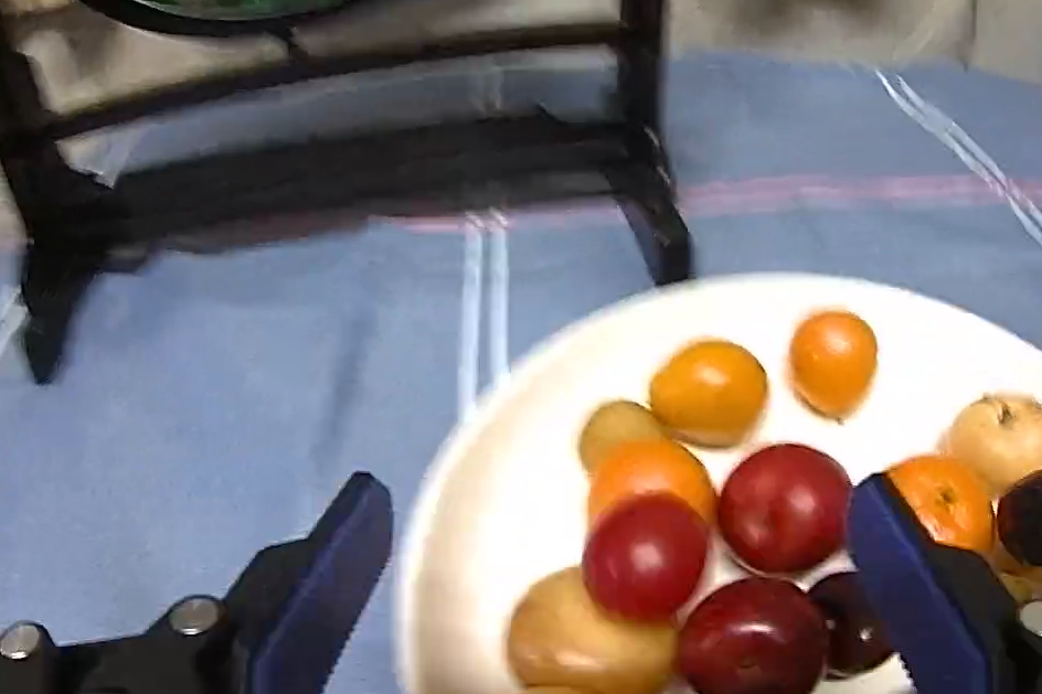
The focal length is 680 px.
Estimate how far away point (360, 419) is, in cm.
24.4
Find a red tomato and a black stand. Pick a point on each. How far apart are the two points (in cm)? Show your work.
Red tomato: pixel (645, 554), depth: about 14.9 cm
Black stand: pixel (80, 226), depth: about 29.3 cm
Offset in the image plane: about 32.5 cm
Depth offset = 29.3 - 14.9 = 14.4 cm
Total distance = sqrt(offset in the image plane^2 + depth offset^2) = sqrt(32.5^2 + 14.4^2) = 35.5 cm
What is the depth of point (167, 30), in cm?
25.2
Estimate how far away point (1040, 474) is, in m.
0.159
